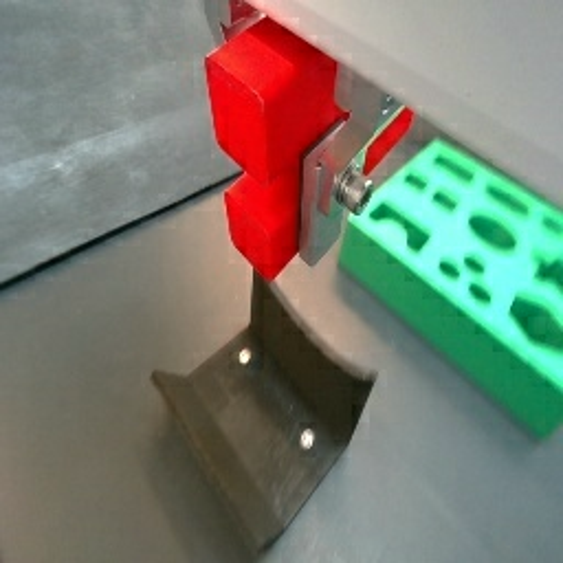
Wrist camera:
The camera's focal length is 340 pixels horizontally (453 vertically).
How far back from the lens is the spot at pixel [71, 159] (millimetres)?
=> 360
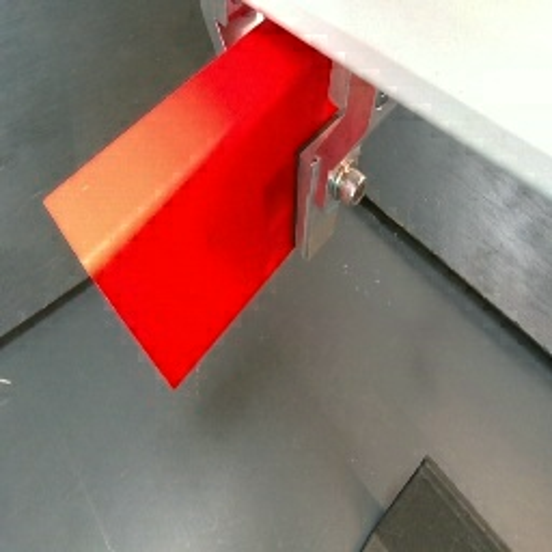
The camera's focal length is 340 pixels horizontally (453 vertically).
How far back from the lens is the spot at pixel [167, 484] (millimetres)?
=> 181
